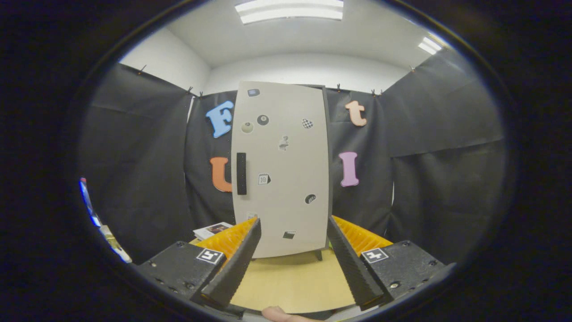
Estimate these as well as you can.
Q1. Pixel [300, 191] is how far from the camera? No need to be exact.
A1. roughly 0.51 m

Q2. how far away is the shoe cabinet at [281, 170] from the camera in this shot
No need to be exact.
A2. roughly 0.49 m

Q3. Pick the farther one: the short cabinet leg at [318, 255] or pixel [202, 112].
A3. pixel [202, 112]

